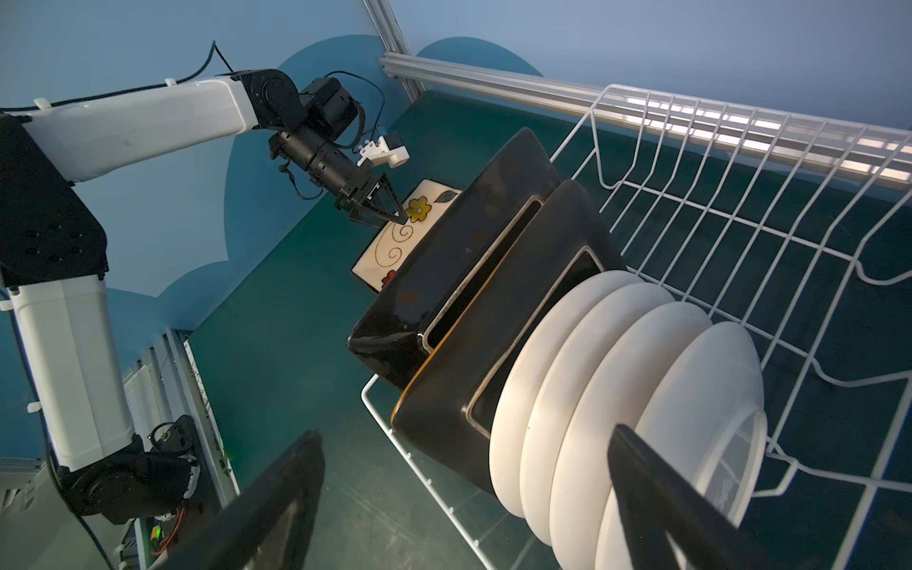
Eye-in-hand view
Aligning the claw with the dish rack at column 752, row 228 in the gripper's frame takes 13.1 in right and 1.5 in down.
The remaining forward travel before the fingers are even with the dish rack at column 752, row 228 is 11.1 in.
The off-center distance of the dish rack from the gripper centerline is 13.1 in right.
